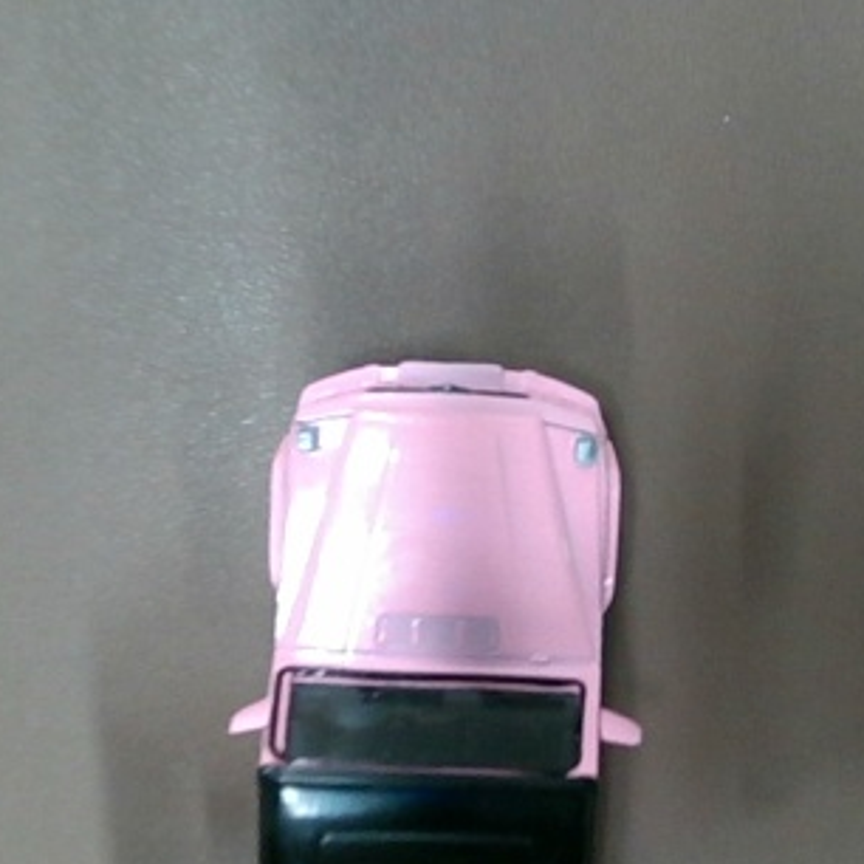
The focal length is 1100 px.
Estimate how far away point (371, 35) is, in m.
0.171
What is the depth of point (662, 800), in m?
0.186
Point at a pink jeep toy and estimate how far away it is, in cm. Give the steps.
Position in the image: (436, 724)
Edges: (261, 765), (597, 765)
Size in pixels = 597 − 261 = 336 px
True size ≈ 4.3 cm
Depth = focal length × true size ÷ size in pixels = 1100 × 4.3 ÷ 336 = 14.1 cm
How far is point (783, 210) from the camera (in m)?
0.174
